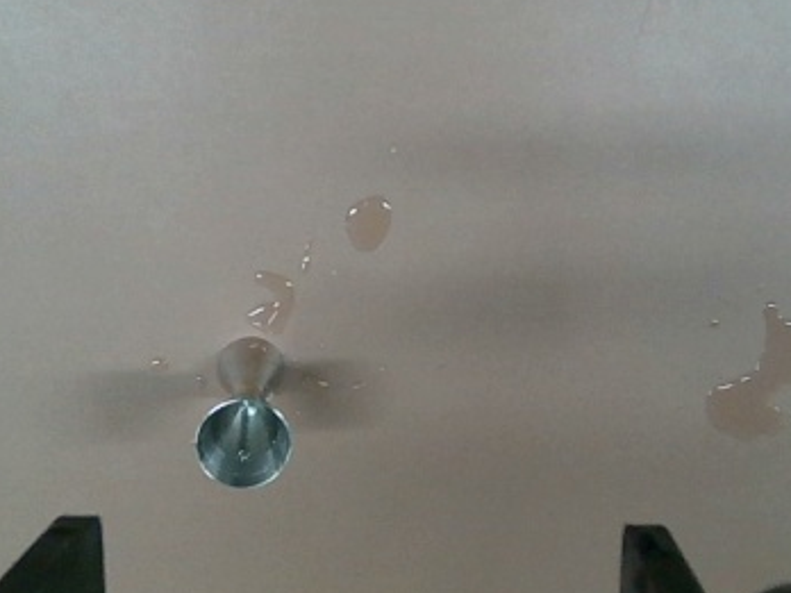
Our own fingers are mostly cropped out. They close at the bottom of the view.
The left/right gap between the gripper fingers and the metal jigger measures 3.2 in to the left.
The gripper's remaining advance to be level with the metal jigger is 11.3 in.
